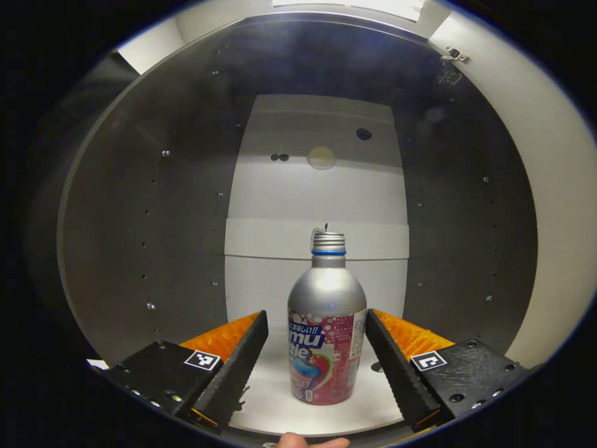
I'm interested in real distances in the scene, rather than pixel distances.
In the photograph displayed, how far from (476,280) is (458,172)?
16.5cm

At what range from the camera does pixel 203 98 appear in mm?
196

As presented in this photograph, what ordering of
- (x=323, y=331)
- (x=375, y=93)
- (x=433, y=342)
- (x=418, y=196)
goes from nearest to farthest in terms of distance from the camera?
(x=433, y=342) < (x=323, y=331) < (x=418, y=196) < (x=375, y=93)

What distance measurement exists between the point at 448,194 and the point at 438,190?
0.03 meters

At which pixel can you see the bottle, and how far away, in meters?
(326, 323), 0.115 meters

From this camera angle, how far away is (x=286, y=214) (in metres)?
0.35

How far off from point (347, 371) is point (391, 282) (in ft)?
0.86

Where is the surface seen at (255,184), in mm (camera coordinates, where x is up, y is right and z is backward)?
(85, -82, -367)

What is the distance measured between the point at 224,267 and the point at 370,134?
44.6cm

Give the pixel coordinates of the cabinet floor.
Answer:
[312,414]

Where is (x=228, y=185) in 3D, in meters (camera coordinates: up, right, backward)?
(0.081, -0.133, -0.354)

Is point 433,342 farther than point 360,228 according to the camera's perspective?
No

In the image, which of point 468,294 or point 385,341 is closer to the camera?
point 385,341

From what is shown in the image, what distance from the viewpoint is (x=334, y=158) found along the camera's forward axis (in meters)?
0.38

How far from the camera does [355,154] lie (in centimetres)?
38.4

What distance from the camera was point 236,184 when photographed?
1.212 feet

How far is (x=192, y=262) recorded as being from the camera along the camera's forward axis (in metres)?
0.24

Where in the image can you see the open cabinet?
(143, 236)

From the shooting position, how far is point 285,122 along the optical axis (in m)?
0.40

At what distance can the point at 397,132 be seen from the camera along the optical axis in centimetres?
38.6
